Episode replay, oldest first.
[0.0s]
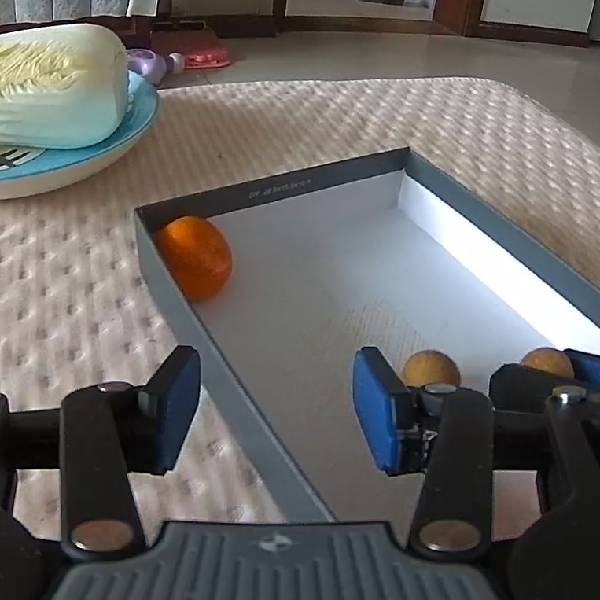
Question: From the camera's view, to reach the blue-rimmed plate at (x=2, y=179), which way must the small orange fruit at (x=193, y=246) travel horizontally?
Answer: left

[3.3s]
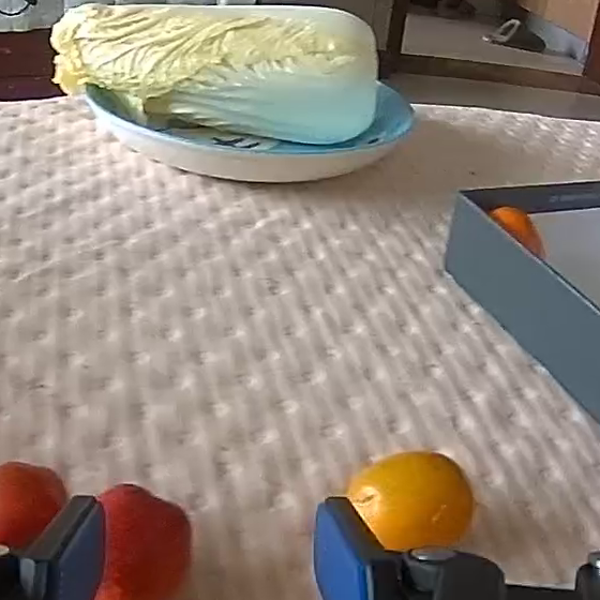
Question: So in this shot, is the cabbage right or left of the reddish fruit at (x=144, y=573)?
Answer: right

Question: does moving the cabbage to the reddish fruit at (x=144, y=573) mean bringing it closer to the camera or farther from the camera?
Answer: closer

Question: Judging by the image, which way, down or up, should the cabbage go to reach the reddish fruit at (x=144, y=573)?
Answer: down

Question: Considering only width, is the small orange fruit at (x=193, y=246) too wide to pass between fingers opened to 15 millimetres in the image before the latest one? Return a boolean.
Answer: true

